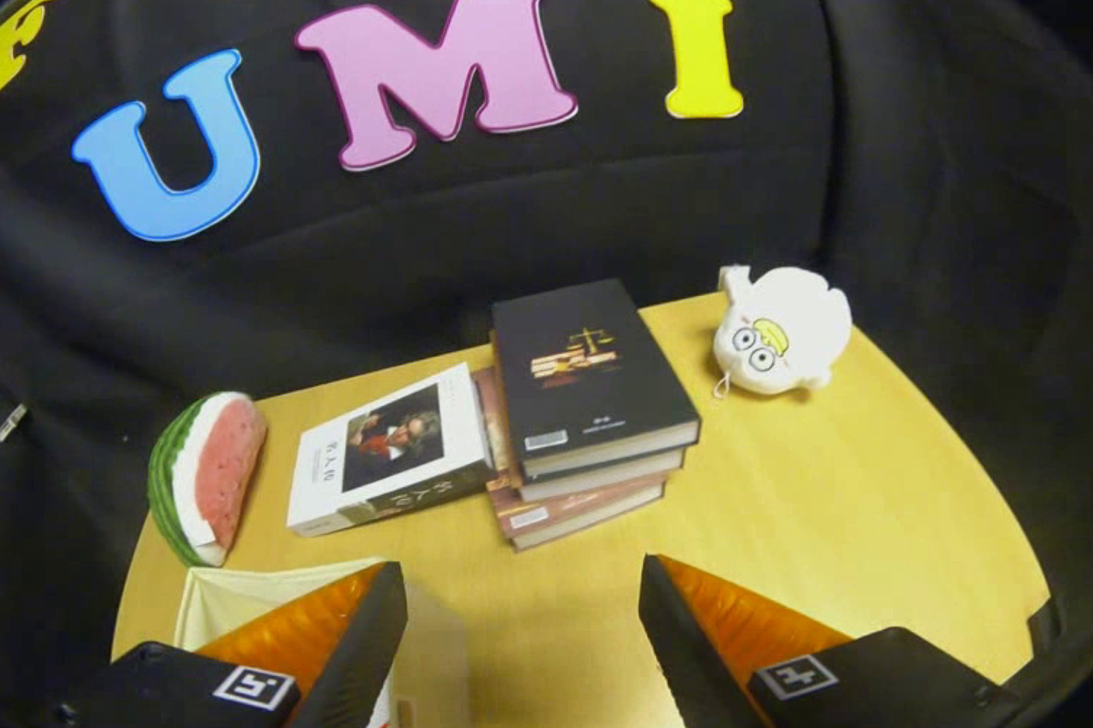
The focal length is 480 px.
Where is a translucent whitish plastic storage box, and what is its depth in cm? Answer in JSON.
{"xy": [436, 698], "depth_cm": 27.6}
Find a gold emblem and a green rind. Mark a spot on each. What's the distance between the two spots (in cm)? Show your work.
Gold emblem: at (576, 361), depth ≈ 48.3 cm
Green rind: at (161, 474), depth ≈ 46.9 cm
Difference across the image ≈ 54.0 cm
Depth difference = 48.3 − 46.9 = 1.4 cm
Total distance = √(difference across the image² + depth difference²) = √(54.0² + 1.4²) = 54.0 cm
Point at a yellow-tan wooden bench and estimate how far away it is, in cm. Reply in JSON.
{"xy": [828, 525], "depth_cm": 38.4}
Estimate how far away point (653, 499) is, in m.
0.466
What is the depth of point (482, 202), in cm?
67.3
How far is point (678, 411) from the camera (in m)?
0.402
